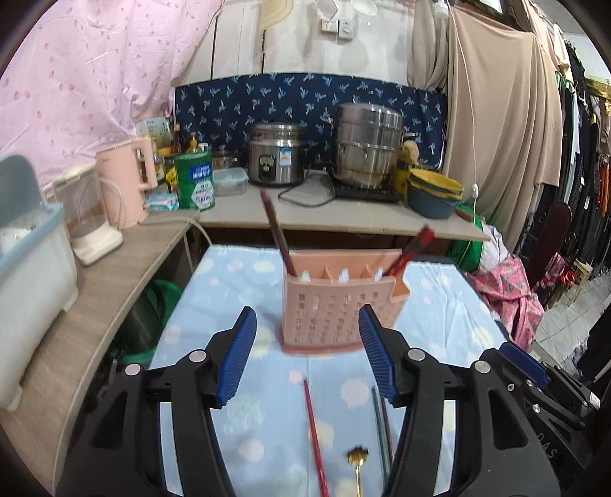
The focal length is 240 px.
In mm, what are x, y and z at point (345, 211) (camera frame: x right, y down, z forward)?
(131, -124, 780)

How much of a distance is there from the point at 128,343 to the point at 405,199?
1.139m

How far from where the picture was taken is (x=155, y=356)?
0.287 meters

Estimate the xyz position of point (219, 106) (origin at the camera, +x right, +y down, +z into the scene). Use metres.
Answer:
(-0.439, -0.717, 0.979)

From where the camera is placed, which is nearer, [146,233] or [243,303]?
[243,303]

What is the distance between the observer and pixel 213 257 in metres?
0.521

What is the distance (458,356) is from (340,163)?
0.759 metres

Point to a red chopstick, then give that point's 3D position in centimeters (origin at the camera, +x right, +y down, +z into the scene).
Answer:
(314,432), at (1.0, 23.1, 22.8)

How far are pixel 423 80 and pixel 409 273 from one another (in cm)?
111.7

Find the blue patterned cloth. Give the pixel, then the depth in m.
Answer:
(214, 291), 0.426 m

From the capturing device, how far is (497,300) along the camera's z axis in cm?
74.4

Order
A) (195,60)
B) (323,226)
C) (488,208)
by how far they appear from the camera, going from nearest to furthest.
(323,226) → (195,60) → (488,208)

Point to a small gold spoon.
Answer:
(358, 465)

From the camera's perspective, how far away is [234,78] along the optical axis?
0.898 m

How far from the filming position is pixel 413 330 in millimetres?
381

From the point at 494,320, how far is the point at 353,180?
2.227 feet

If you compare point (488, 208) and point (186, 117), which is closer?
point (186, 117)

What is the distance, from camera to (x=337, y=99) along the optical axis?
3.188 feet

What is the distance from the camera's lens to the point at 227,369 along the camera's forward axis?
72 millimetres

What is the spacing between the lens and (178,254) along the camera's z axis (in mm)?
677

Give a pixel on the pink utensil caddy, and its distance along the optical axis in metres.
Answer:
(338, 306), 0.286 metres
